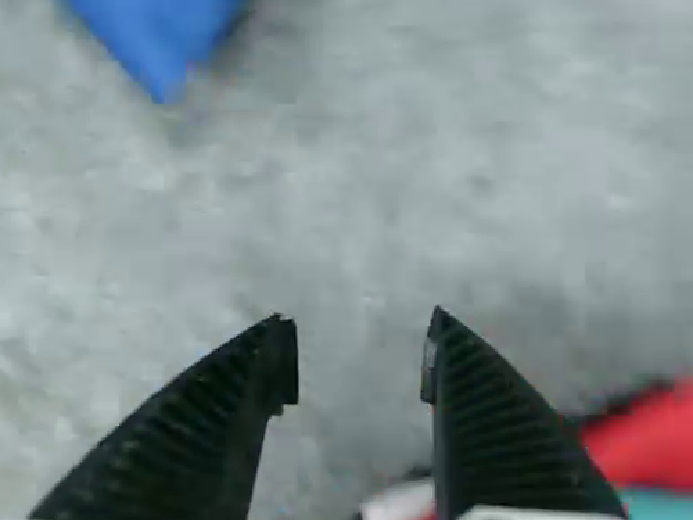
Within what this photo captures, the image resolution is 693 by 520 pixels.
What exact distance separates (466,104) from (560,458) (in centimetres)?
8.5

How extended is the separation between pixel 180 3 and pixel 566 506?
0.382 feet

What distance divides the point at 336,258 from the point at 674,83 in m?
0.089

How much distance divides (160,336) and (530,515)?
13.0cm

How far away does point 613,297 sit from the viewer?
169mm

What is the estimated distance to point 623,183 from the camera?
0.506ft

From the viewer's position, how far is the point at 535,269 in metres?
0.167

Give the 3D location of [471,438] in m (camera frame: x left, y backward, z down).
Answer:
(-0.019, -0.097, 0.027)

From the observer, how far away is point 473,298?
172 mm

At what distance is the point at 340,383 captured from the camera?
0.188 meters

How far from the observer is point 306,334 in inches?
7.10

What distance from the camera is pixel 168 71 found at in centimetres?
13.6

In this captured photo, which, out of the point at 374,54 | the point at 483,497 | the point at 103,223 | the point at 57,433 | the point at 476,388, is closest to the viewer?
the point at 483,497

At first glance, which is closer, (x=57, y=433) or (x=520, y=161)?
(x=520, y=161)

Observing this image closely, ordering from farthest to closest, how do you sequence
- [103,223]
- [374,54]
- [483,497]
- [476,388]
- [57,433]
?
[57,433], [103,223], [374,54], [476,388], [483,497]

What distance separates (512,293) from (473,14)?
73 mm

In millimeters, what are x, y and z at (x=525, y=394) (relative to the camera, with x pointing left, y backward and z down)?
(-30, -106, 22)

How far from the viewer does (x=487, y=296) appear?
0.171 metres

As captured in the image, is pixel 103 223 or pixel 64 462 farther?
pixel 64 462

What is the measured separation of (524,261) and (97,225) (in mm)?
113

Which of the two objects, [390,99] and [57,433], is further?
[57,433]

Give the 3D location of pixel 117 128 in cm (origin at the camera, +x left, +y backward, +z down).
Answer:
(5.6, -15.4, -3.2)

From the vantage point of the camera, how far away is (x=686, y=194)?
0.155 metres
